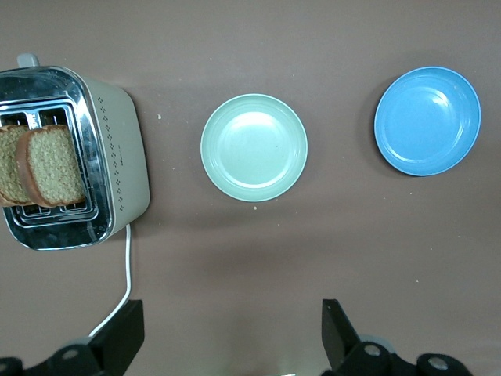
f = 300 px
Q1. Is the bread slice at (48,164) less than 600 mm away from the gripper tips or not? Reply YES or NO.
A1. YES

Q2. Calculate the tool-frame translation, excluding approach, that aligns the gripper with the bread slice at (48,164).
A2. left: 252 mm, up: 76 mm

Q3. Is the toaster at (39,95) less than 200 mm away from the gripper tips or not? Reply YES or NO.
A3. NO

